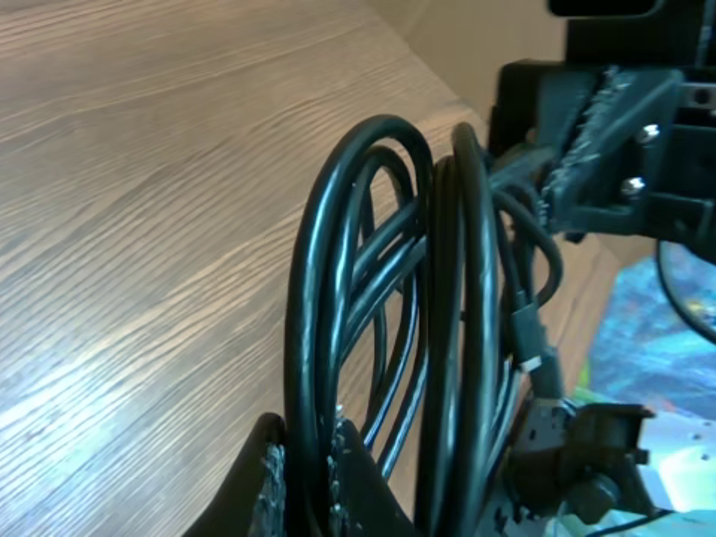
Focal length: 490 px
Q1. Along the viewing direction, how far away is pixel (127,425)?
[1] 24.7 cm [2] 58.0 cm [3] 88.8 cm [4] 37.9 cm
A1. 4

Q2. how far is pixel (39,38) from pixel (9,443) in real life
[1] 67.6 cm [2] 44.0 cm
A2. 2

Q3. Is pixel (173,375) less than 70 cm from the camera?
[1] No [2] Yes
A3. 2

